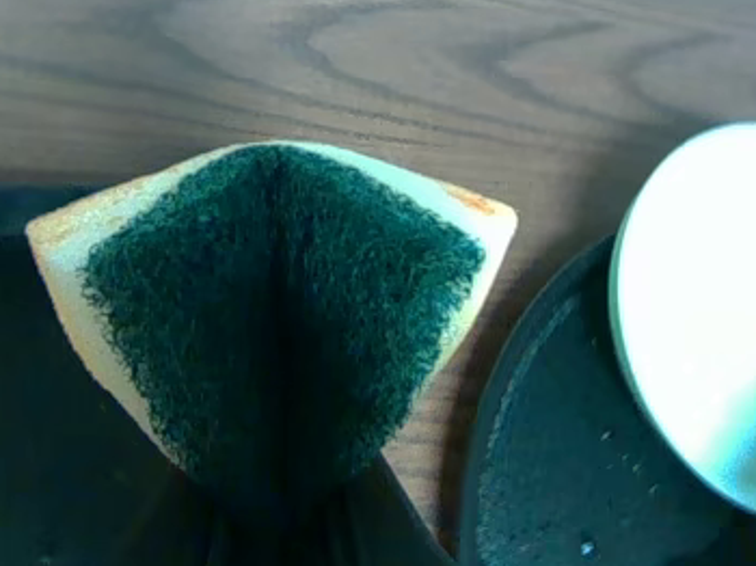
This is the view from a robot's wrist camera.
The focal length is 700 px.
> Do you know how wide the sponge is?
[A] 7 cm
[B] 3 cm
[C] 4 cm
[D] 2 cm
[C] 4 cm
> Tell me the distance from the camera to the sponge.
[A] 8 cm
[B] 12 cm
[A] 8 cm
